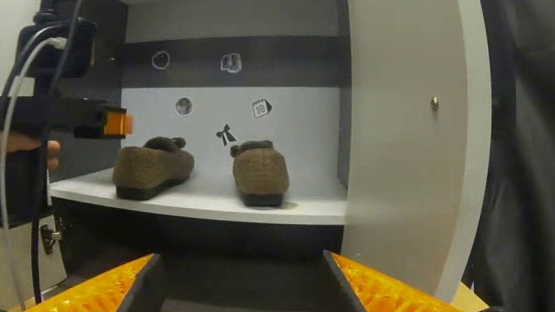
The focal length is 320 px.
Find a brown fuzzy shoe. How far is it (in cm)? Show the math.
Position in the image: (262, 180)
Edges: (236, 179), (287, 169)
Span in the image = √((287 − 236)² + (179 − 169)²) = 52 px
True span ≈ 7.1 cm
Distance = focal length × true span / span in the image = 320 × 7.1 / 52 = 43.7 cm
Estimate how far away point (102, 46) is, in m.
0.608
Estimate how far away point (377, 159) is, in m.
0.268
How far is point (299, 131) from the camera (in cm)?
65.7
